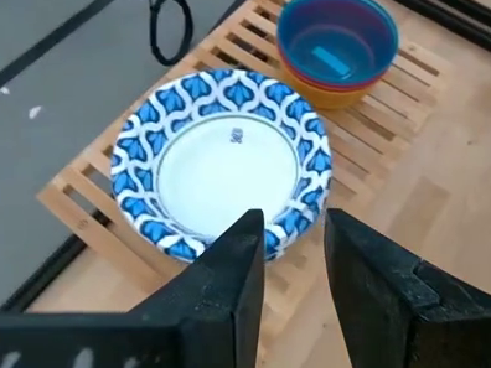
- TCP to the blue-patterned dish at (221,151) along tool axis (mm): 282
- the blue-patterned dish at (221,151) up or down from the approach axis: down
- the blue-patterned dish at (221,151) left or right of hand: left
